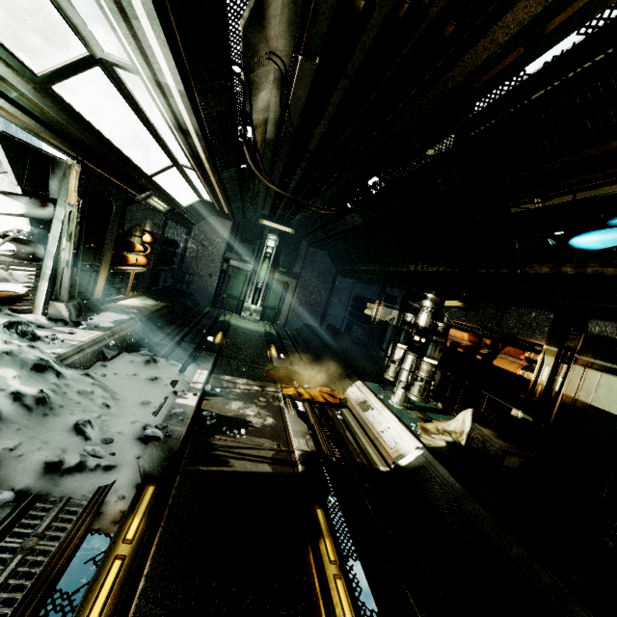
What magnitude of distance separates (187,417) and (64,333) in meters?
2.59

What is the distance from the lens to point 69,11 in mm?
2760

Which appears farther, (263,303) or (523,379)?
(263,303)

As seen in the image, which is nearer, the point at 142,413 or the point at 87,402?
the point at 87,402

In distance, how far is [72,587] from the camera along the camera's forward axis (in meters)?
3.98

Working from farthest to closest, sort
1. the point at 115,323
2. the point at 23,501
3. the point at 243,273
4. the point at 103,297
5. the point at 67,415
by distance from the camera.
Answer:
the point at 243,273 > the point at 103,297 > the point at 115,323 > the point at 67,415 > the point at 23,501

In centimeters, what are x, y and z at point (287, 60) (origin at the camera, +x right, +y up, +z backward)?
(-24, 283, -352)

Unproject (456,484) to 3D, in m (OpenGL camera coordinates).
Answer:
(1.90, -2.26, -3.96)

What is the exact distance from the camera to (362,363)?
31.6 feet

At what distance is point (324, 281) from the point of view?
15125 millimetres

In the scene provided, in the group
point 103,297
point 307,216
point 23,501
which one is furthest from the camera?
point 307,216

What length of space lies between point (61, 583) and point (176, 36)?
6.72 metres

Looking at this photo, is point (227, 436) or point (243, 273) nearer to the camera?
point (227, 436)

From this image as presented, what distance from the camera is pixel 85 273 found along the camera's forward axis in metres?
6.11

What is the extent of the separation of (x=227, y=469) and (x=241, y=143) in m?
5.43

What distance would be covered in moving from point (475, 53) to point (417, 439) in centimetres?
493

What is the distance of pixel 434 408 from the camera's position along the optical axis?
707 cm

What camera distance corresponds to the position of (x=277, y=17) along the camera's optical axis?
9.68 ft

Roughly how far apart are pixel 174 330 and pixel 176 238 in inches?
201

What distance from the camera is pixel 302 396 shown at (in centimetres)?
630

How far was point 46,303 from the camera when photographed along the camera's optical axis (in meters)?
5.32

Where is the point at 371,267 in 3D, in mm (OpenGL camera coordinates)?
(2120, 1376, -10359)

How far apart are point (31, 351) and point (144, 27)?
3592 mm
